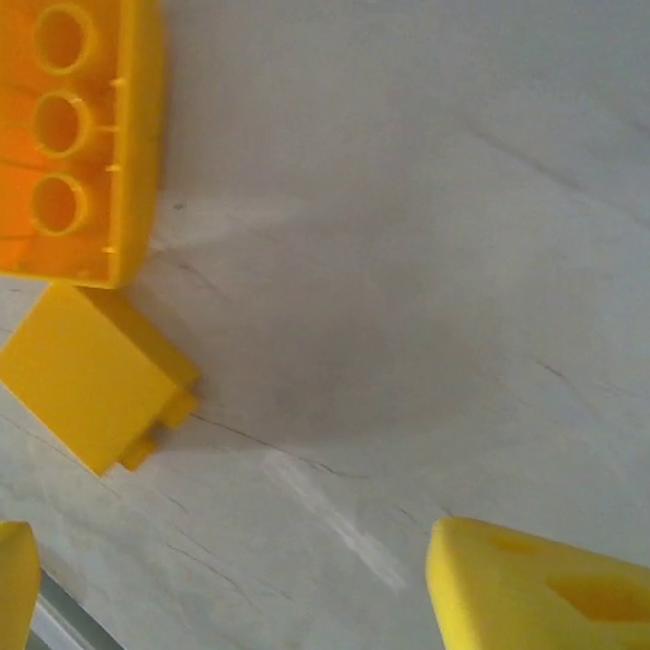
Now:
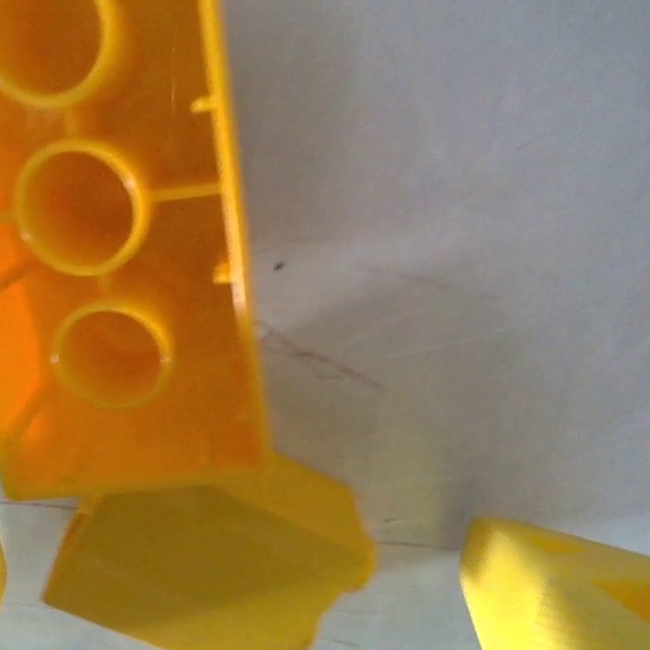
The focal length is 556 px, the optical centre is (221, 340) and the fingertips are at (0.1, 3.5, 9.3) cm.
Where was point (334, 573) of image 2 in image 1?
[153, 394]
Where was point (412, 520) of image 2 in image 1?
[237, 411]
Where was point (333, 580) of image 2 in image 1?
[151, 399]
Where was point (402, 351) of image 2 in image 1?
[244, 278]
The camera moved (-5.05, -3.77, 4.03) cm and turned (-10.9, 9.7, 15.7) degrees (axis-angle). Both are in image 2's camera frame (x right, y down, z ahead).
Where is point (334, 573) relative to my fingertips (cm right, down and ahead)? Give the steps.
In image 1: (153, 394)
Lens distortion: small
With the camera's turn undone = (153, 394) rotated by (10.9, -9.7, -15.7) degrees = (59, 319)
Disparity in x = 59 - 334 = -275 px
Pixels from centre = 59 - 221 = -162 px
Depth = (focal length * move right - pixels from centre * move ahead) / disparity = (556 * (-5.05) - (-162) * 4.03) / (-275) = (-2807.8 - (-652.86)) / (-275) = -2154.94 / (-275) = 7.8 cm
Right of the camera = (x - centre x) * depth / focal length = (334 - 221) * 7.8 / 556 = 1.6 cm
Down from the camera = (y - centre y) * depth / focal length = (573 - 340) * 7.8 / 556 = 3.3 cm
Offset = (right, down, depth) - fingertips = (1.6, 3.3, 7.8) - (0.1, 3.5, 9.3) = (1.5, -0.2, -1.5) cm
If I closed now, would that point be between the fingertips? yes
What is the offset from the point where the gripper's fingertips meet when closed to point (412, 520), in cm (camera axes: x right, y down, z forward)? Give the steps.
In image 1: (237, 411)
Lens distortion: small
With the camera's turn undone = (237, 411) rotated by (10.9, -9.7, -15.7) degrees = (148, 312)
Disparity in x = 148 - 412 = -264 px
Pixels from centre = 148 - 221 = -73 px
Depth = (focal length * move right - pixels from centre * move ahead) / disparity = (556 * (-5.05) - (-73) * 4.03) / (-264) = (-2807.8 - (-294.19)) / (-264) = -2513.61 / (-264) = 9.5 cm
Right of the camera = (x - centre x) * depth / focal length = (412 - 221) * 9.5 / 556 = 3.3 cm
Down from the camera = (y - centre y) * depth / focal length = (520 - 340) * 9.5 / 556 = 3.1 cm
Offset = (right, down, depth) - fingertips = (3.3, 3.1, 9.5) - (0.1, 3.5, 9.3) = (3.2, -0.4, 0.2) cm
If I closed now, would that point be between the fingertips? maybe
